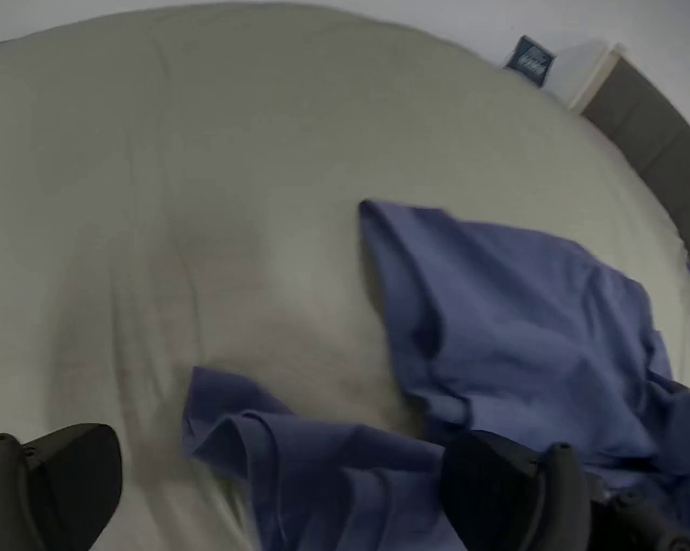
Q: Please determine how far apart pixel (18, 264) and pixel (328, 83) are. [centimeters]
A: That's roughly 25.3 cm.
Q: Pixel (96, 356) or pixel (89, 218), which one's closer?
A: Pixel (96, 356).
Q: does the camera sit more than 7 cm from pixel (104, 151)
Yes or no?
A: Yes.
Q: Looking at this photo, what's the depth of pixel (18, 264)? [centimeters]
A: About 8.3 cm.
